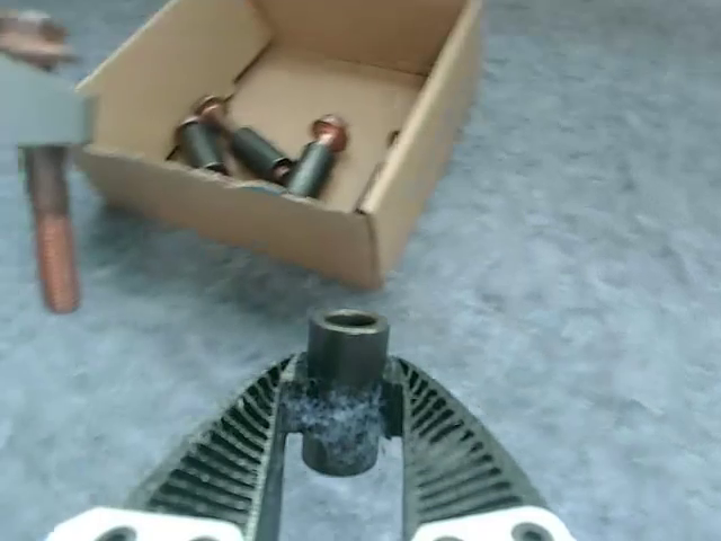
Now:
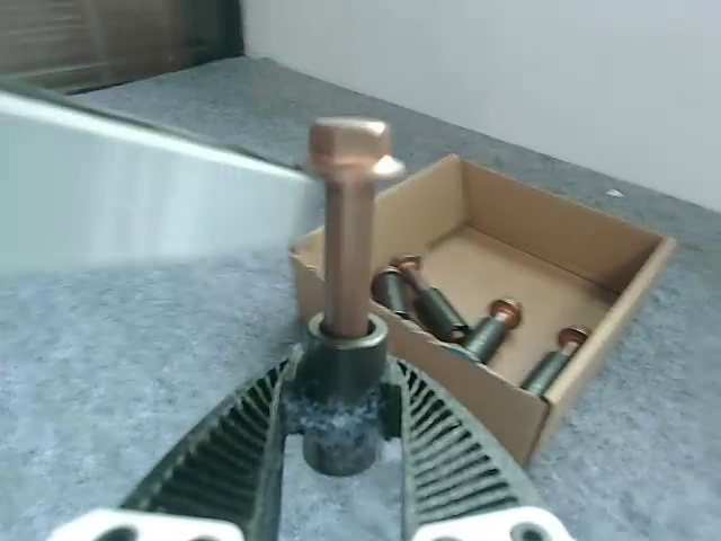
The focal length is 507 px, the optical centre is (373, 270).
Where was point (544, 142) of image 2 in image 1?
out of view
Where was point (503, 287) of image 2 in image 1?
[322, 106]
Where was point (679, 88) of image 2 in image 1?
out of view
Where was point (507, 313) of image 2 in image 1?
[330, 133]
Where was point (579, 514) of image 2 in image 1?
[441, 311]
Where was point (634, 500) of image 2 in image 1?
[489, 283]
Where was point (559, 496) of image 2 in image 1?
[419, 303]
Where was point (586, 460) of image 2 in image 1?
[440, 260]
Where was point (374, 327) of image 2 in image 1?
moved
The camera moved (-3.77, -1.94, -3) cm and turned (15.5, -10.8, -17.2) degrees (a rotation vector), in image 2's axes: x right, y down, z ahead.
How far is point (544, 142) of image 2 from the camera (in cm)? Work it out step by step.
In image 1: out of view, so can't triangulate
Depth by eye ≈ 47.5 cm
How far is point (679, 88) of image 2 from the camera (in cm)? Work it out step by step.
In image 1: out of view, so can't triangulate
Depth by eye ≈ 38.1 cm
